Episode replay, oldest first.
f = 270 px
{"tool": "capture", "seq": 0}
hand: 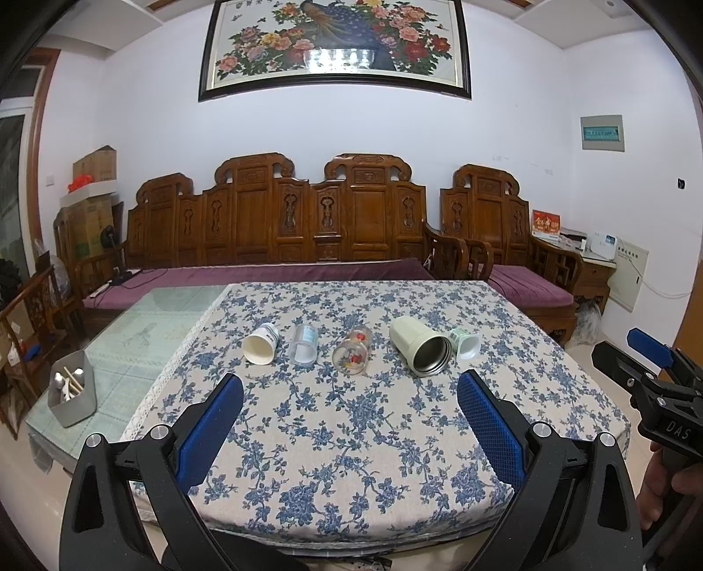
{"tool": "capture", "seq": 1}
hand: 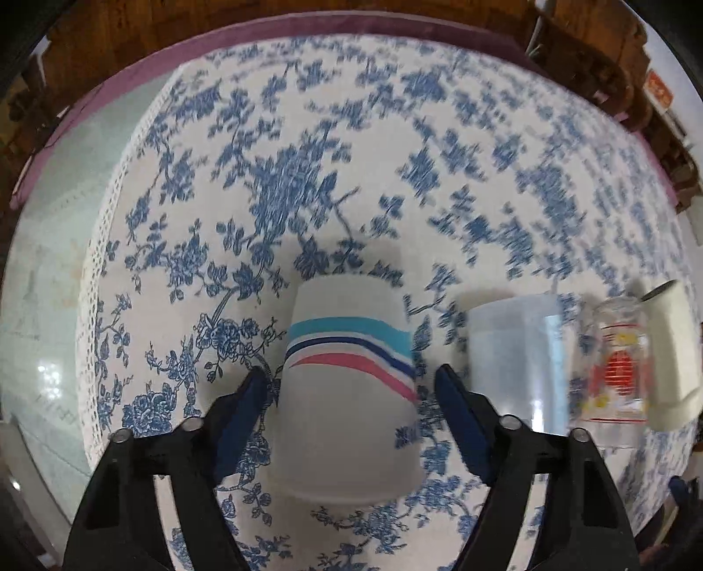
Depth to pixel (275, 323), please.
About 150 millimetres
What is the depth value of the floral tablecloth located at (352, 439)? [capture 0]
About 370 millimetres
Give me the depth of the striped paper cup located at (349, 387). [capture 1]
About 88 millimetres
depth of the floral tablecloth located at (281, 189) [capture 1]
About 171 millimetres
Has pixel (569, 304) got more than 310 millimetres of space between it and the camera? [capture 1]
No
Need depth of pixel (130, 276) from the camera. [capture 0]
About 1353 millimetres
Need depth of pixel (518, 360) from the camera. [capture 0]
About 533 millimetres
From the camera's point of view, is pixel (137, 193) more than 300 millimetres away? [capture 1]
No
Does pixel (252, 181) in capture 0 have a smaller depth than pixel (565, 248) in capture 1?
No
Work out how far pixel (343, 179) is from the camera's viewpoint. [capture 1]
About 174 millimetres
